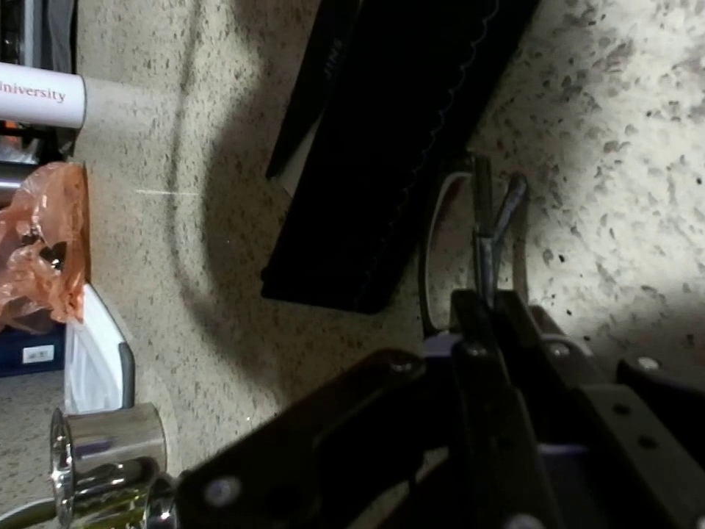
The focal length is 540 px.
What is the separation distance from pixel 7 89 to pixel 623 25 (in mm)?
755

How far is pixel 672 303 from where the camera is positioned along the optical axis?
0.15 m

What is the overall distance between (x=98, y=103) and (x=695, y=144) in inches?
28.27

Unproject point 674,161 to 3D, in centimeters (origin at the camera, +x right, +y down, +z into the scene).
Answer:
(9.3, -3.0, 15.0)

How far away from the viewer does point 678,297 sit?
15.0 cm

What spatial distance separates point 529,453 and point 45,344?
0.95 meters

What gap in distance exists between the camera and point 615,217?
0.539ft

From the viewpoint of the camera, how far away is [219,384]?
0.42 metres

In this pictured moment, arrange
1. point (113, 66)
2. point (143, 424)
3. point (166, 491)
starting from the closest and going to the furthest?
point (166, 491) → point (143, 424) → point (113, 66)

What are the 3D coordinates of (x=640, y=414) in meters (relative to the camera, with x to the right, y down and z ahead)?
(0.051, 0.027, 0.093)

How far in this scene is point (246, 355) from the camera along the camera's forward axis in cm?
38.4

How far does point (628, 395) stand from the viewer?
0.10 meters

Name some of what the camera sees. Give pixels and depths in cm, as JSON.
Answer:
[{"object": "eyeglasses", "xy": [484, 245], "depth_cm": 16.7}]

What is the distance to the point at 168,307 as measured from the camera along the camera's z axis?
0.52 meters

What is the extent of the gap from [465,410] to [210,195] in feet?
1.20

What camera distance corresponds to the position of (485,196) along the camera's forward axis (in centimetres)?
17.4

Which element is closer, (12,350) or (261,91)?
(261,91)

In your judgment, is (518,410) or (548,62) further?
(548,62)
